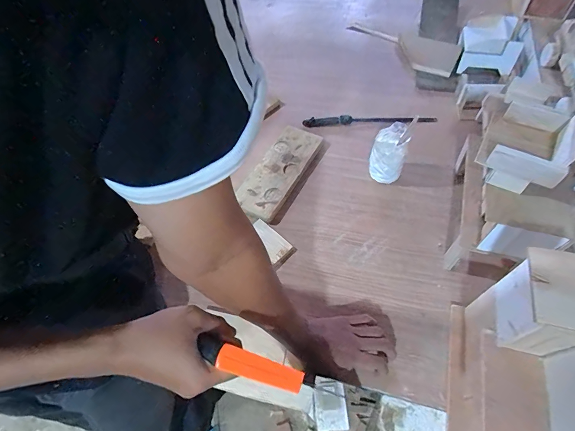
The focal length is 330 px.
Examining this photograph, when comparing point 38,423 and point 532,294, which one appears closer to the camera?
point 532,294

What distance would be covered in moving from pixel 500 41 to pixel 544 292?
680mm

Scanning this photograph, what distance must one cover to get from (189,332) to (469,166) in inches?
20.78

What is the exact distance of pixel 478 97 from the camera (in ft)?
2.346

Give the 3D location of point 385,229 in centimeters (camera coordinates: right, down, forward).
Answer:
(18.5, 2.7, 61.6)

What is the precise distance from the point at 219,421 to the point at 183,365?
973 millimetres

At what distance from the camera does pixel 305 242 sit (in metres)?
0.612

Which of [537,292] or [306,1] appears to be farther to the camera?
[306,1]

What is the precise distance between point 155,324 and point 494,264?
52.9 centimetres

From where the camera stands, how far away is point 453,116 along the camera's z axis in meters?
0.740

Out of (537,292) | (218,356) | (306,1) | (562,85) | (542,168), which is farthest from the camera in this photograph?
(306,1)

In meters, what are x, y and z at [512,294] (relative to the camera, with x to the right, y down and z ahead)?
(0.259, 0.091, 0.373)

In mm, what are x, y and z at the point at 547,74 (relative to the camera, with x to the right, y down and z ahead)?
(553, -300, 693)

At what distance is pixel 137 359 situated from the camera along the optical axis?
0.296 metres

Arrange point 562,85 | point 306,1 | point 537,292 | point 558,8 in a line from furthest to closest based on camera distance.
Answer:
point 306,1 → point 558,8 → point 562,85 → point 537,292

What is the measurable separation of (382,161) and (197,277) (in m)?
0.455

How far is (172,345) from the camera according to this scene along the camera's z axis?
302 millimetres

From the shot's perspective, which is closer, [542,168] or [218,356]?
[218,356]

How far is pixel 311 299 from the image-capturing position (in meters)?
0.550

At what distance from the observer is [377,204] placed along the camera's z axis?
644 millimetres

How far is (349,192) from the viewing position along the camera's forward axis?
667 mm

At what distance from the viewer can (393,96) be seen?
0.833 m

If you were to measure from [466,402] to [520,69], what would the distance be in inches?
28.55
